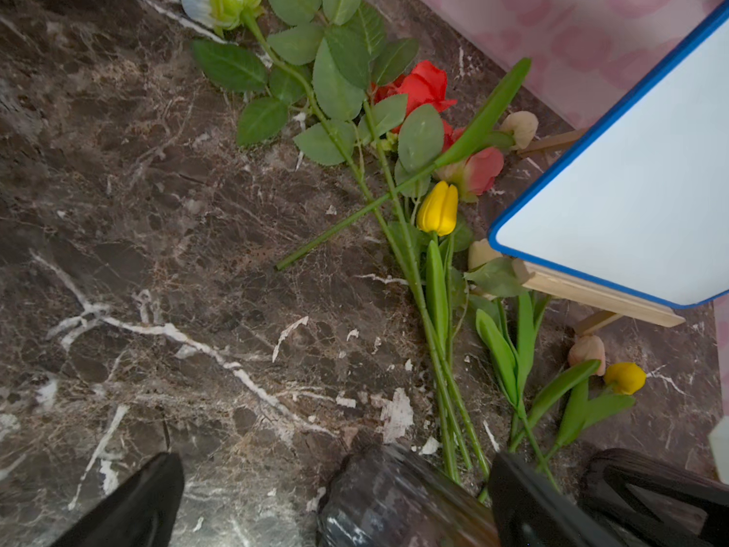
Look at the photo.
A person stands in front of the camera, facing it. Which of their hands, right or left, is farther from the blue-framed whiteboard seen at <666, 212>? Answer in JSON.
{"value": "right"}
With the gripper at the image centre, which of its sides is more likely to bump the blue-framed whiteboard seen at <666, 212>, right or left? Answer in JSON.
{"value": "right"}
